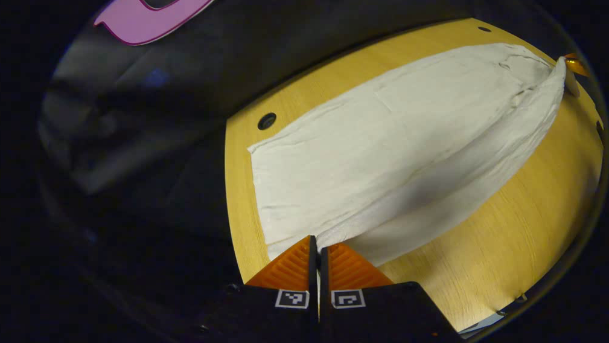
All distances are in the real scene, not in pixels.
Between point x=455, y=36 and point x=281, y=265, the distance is 66.6 centimeters.
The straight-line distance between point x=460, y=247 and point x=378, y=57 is 46.7 centimeters.
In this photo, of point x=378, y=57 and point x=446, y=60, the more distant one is point x=378, y=57.
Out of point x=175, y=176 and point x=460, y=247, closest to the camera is point x=460, y=247.
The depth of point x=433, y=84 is 26.3 centimeters.
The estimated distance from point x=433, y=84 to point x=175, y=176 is 73.8 centimeters.
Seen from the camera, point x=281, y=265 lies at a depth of 10.4 centimeters.
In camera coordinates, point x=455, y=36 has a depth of 27.3 centimeters.
